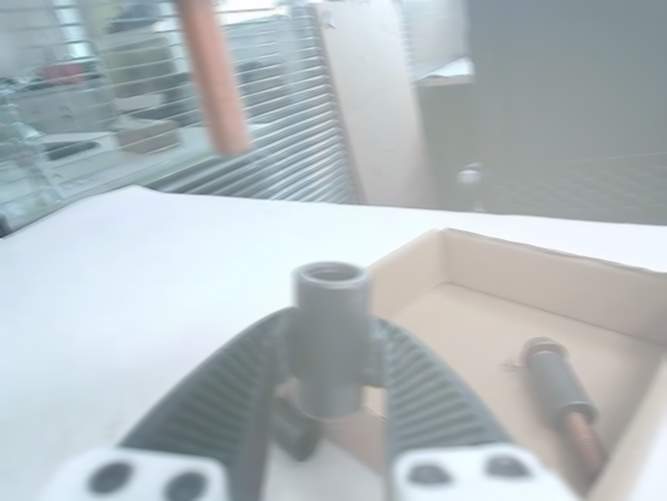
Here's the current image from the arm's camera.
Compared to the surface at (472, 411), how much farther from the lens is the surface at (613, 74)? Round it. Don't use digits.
Fifty-three centimetres
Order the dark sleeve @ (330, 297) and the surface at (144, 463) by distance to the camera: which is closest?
The surface at (144, 463)
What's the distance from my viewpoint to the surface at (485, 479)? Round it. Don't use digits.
Seven centimetres
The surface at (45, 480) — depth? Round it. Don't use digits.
Twenty-three centimetres
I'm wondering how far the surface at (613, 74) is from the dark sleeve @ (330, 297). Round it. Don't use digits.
Sixty-seven centimetres
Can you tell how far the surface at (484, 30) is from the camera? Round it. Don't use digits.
Sixty-six centimetres
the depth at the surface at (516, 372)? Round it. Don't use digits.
Twenty-five centimetres
